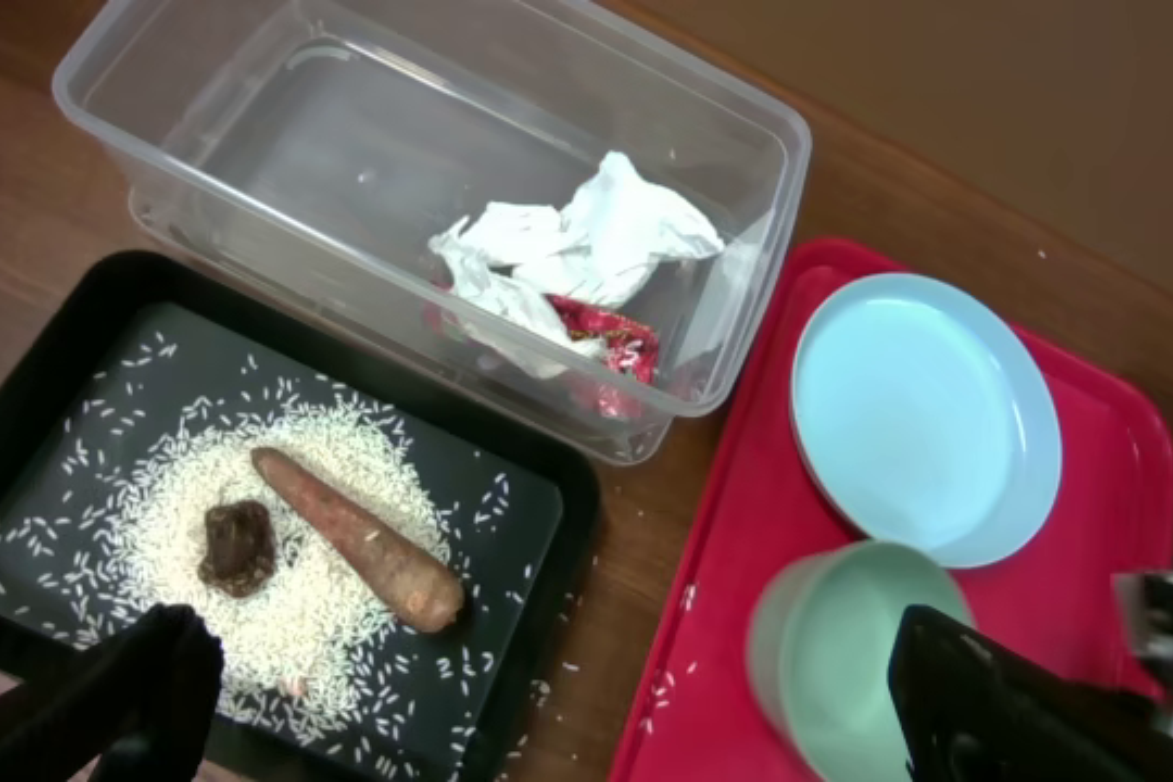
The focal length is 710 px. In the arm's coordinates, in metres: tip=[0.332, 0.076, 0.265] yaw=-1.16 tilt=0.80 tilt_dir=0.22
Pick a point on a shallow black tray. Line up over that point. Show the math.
Shallow black tray: pixel (535, 511)
Going straight down, the gripper lands at: (443, 633)
Gap right in the image ≈ 0.045 m
Gap up in the image ≈ 0.062 m
Image right, in the arm's axes = (cos(yaw), sin(yaw)) = (cos(-1.16), sin(-1.16)) = (0.399, -0.917)
Image up, in the arm's axes = (-sin(yaw), cos(yaw)) = (0.917, 0.399)
Move = gap right * image right + gap up * image up = 0.045 * (0.399, -0.917) + 0.062 * (0.917, 0.399) = (0.075, -0.017) m
Goal = tip + move = (0.332, 0.076) + (0.075, -0.017) = (0.407, 0.059) m
Distance to move = sqrt(0.075^2 + (-0.017)^2) = 0.077 m
Lined up before moving (within 0.02 m)? 0.077 >= 0.02, so no
